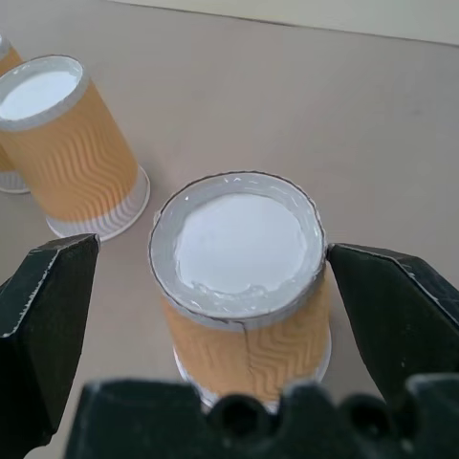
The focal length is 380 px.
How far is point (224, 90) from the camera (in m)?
0.293
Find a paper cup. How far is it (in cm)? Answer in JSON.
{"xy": [52, 121], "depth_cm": 17.9}
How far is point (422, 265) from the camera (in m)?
0.074
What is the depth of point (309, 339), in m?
0.119
